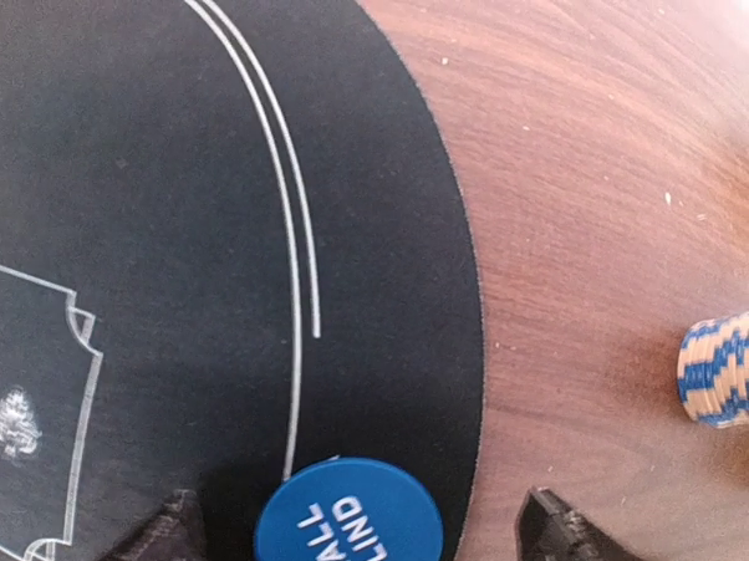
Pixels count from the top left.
Question: How far left or right should I steer the arm to line up with the round blue button disc? Roughly is fine. Tell me briefly.
Answer: Maybe 3 mm left.

Question: Vertical offset of the round blue button disc w.r.t. gripper axis, tool frame. Roughly is fine. Tell me briefly.
Answer: Move 5 mm down.

